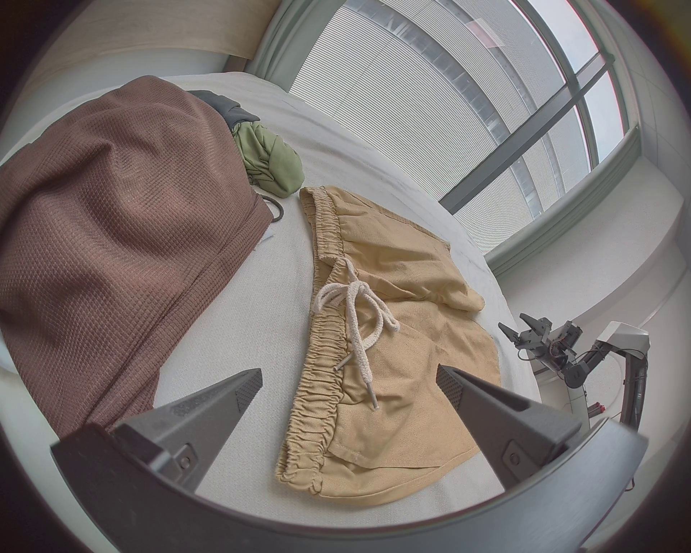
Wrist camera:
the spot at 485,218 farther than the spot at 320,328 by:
46.0 in
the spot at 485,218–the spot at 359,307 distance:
68.3 in
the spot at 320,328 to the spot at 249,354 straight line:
2.3 in
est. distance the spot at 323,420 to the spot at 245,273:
5.0 in
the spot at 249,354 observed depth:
4.6 in
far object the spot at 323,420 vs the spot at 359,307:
the spot at 359,307
